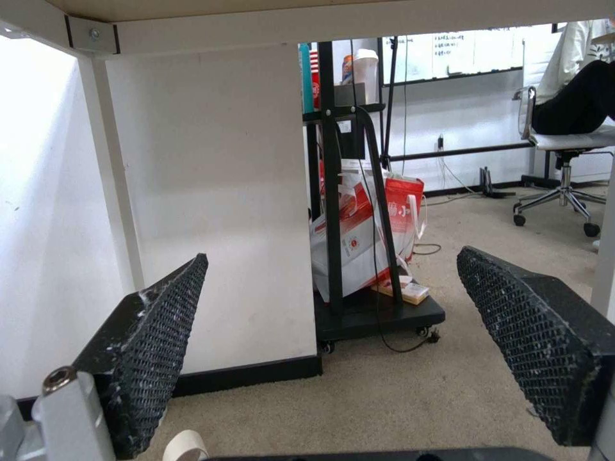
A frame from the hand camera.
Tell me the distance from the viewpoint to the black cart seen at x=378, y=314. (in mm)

1004 millimeters

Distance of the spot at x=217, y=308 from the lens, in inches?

33.3 inches

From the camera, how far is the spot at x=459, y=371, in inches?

34.5 inches

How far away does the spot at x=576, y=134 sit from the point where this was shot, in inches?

69.9 inches

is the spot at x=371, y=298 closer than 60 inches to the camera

Yes

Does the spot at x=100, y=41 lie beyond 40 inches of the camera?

No

